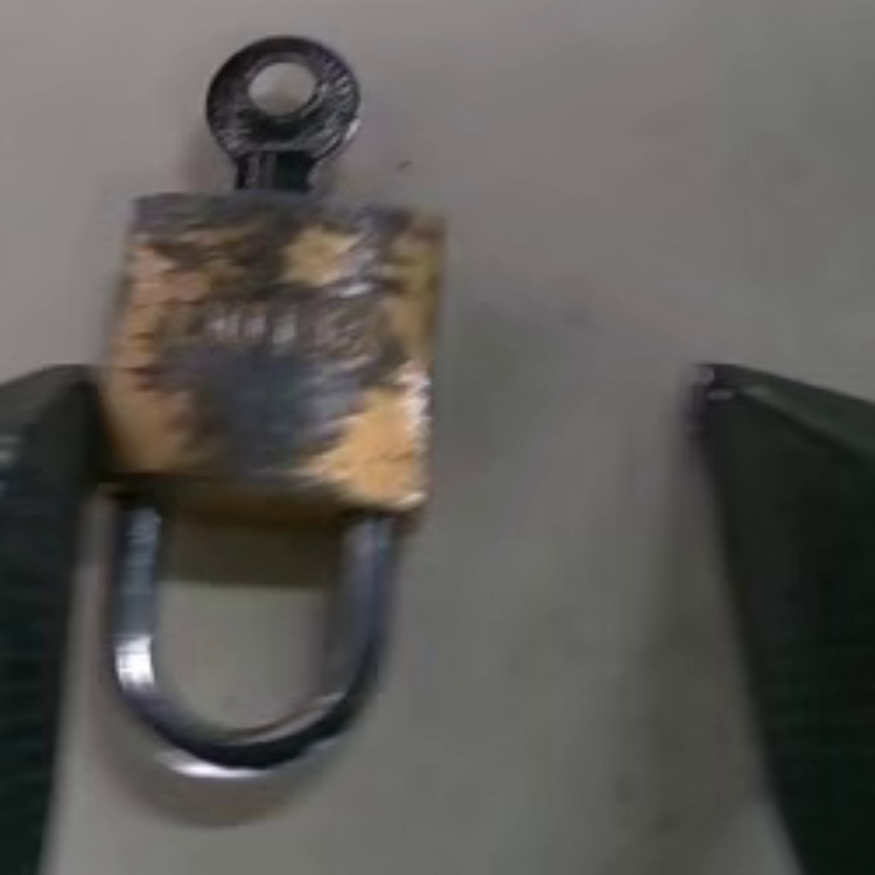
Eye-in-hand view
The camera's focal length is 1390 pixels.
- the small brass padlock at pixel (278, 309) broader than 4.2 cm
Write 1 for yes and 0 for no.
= 0
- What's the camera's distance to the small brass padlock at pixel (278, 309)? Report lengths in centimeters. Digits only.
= 10.6
